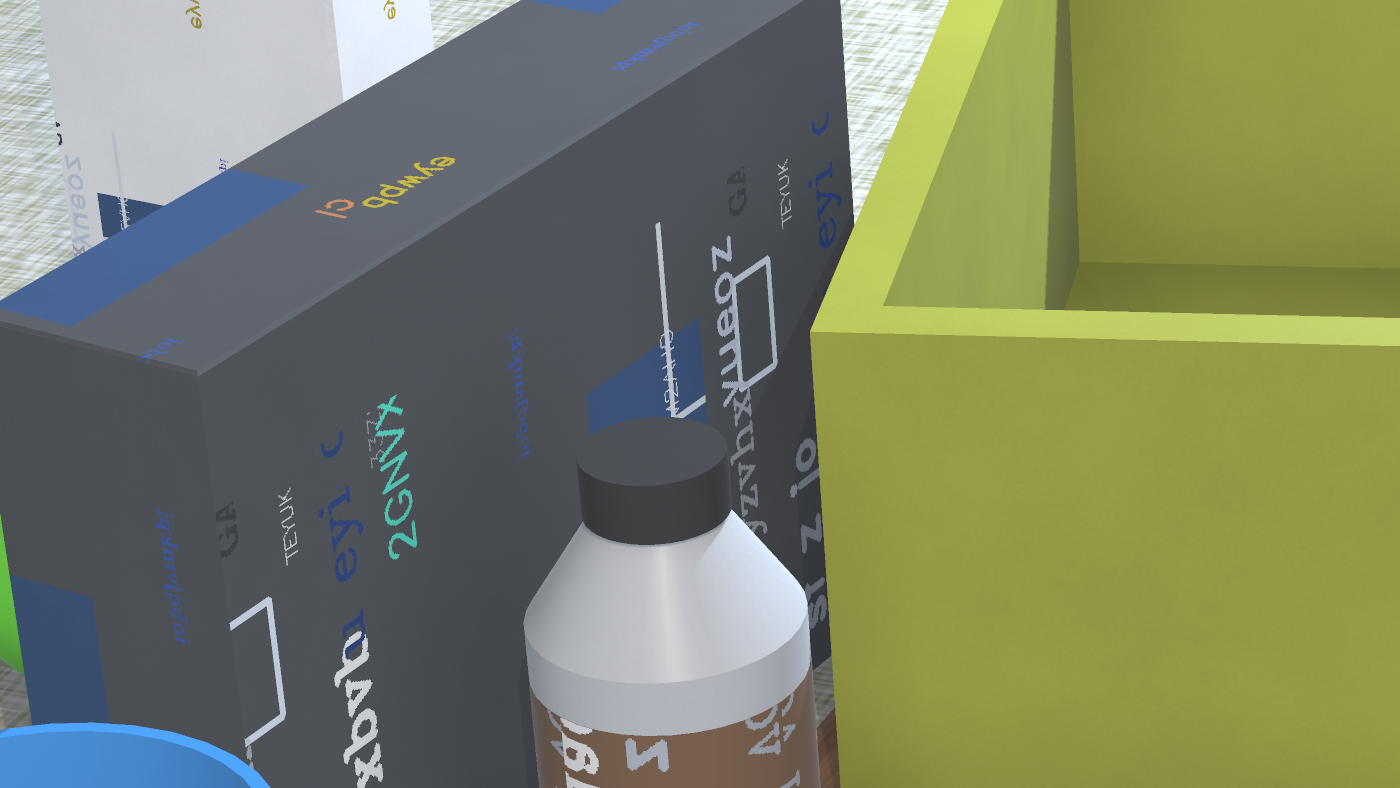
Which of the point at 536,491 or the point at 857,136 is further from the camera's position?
the point at 857,136

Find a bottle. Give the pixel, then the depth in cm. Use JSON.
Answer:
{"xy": [668, 629], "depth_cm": 95.2}

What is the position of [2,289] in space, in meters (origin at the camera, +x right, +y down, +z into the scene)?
(-0.192, -0.029, 1.344)

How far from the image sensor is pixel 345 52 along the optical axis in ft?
3.82

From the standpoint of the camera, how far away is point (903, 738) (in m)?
1.04

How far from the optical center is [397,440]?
96.6 cm

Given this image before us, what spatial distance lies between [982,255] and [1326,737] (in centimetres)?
17.1

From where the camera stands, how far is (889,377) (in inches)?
39.51

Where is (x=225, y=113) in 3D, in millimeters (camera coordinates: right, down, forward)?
(-116, -68, 1189)

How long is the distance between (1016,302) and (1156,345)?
8.10 inches

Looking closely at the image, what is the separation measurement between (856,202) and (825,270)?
0.882ft

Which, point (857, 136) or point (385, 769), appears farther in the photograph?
point (857, 136)

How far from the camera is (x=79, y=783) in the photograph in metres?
0.90

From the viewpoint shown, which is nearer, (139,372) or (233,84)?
(139,372)

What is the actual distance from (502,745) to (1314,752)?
0.17 m

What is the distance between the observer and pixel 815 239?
1082 mm

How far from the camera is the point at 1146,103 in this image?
4.191ft

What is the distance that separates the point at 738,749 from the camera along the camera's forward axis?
3.154ft
